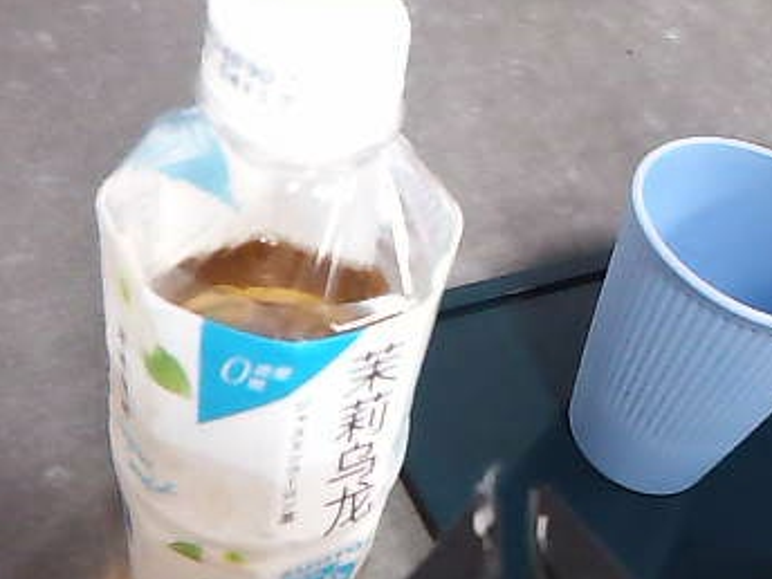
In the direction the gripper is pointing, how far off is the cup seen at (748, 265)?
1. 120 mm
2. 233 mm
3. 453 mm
2.
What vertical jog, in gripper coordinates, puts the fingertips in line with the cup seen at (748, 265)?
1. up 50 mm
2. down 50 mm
2.
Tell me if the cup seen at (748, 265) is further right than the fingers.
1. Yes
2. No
1.
